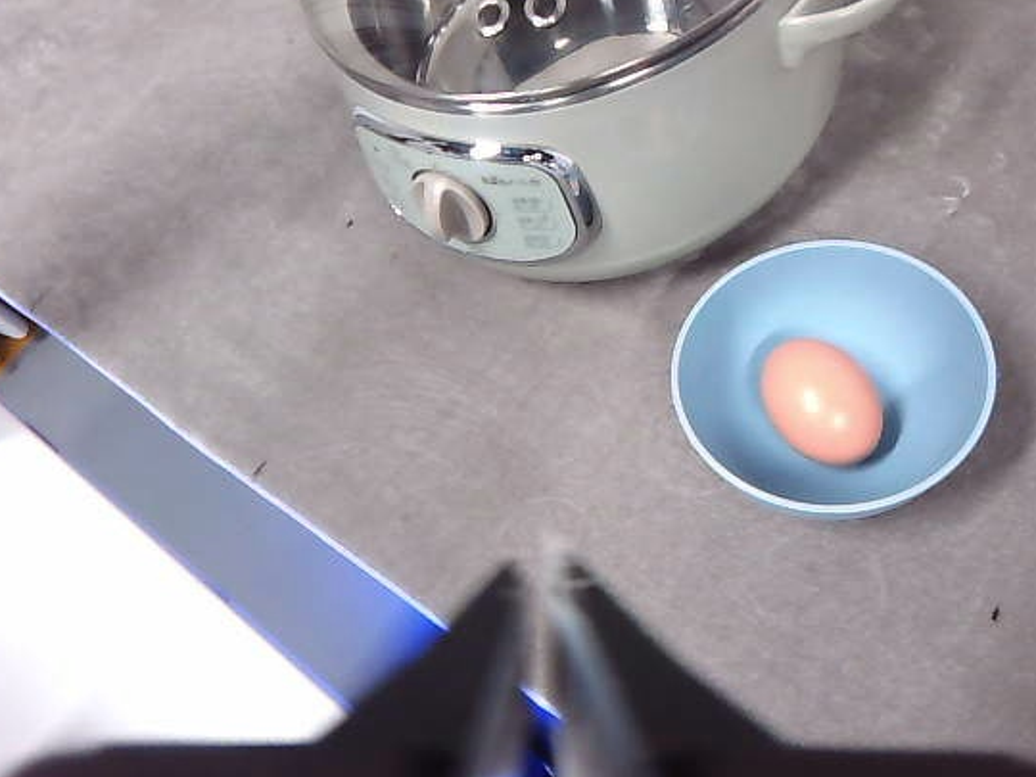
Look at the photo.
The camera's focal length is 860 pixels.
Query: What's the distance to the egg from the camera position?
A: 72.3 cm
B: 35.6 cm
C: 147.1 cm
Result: B
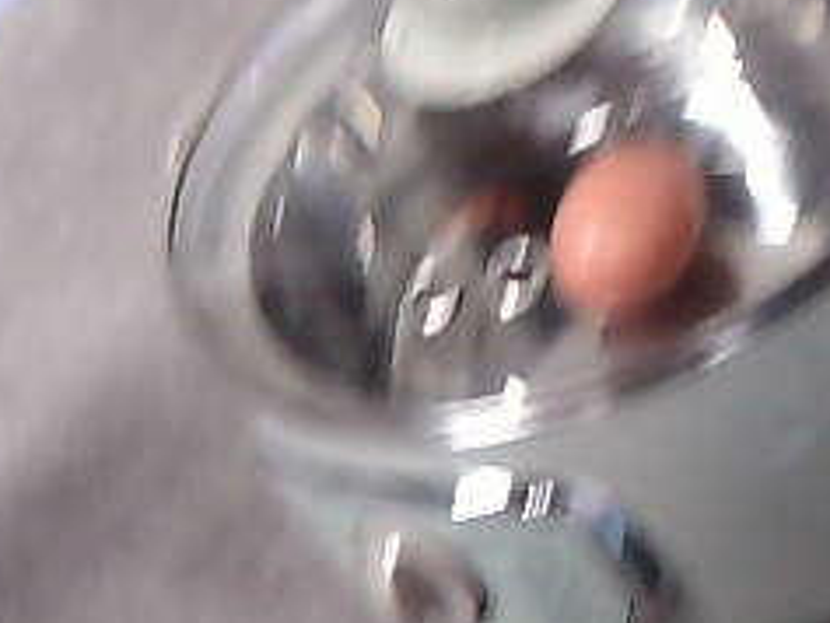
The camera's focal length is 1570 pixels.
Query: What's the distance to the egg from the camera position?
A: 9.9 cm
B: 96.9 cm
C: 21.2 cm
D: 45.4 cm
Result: D
